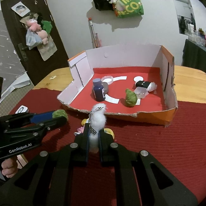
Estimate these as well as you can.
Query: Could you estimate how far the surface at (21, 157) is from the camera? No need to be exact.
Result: 17 cm.
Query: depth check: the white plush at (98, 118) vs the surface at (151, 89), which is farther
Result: The surface at (151, 89).
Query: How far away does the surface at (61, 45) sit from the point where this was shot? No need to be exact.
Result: 132 cm.
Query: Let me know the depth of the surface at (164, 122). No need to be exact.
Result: 16 cm.
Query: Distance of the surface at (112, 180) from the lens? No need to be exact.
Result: 12 cm.
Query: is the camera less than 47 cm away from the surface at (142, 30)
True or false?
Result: False.
